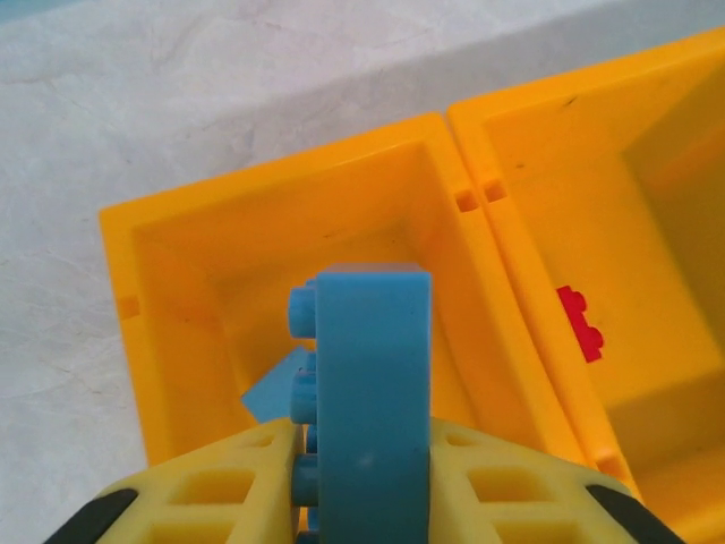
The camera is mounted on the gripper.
**In a per-half count of items, which half's total, left or right, does the end orange bin at 595,163 add to?**
right

**To lose sight of the end orange bin at 595,163 as quickly as possible by panning, which way should the camera go, right or left?**
left

